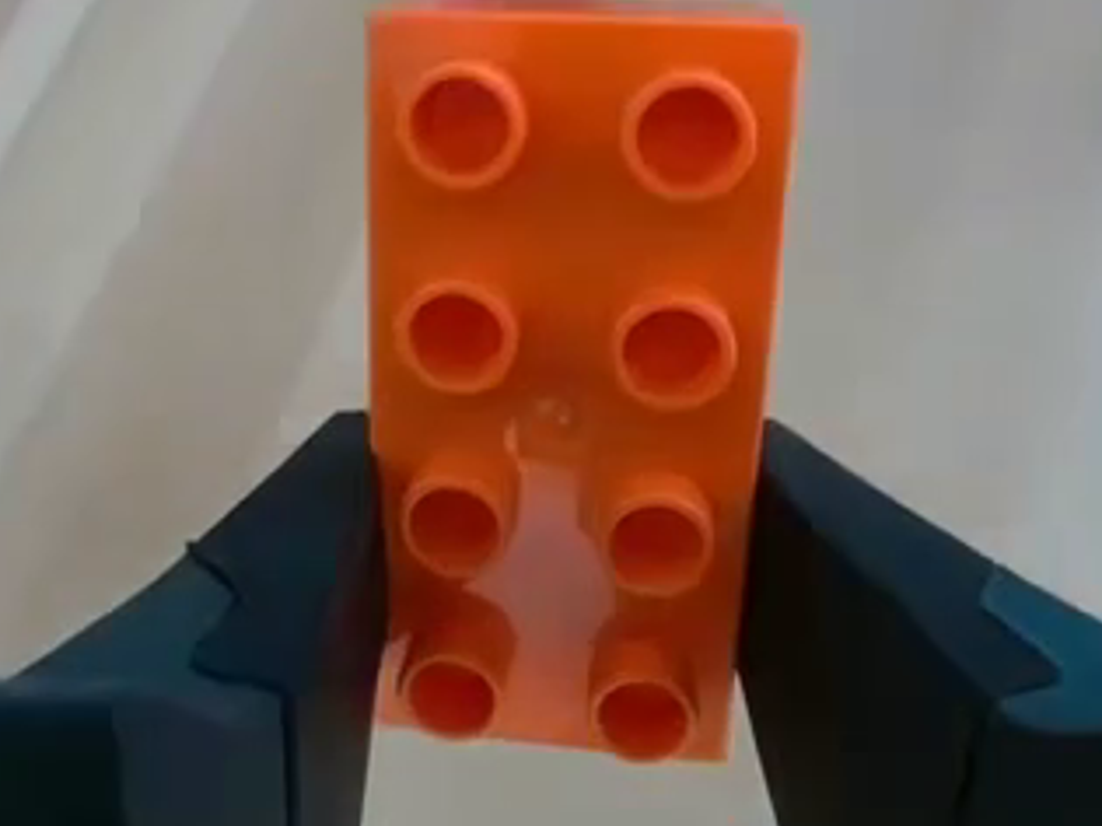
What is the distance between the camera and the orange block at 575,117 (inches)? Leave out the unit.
3.3
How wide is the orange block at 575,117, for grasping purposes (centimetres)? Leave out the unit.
3.1
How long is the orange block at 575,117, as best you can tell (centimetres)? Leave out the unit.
6.0
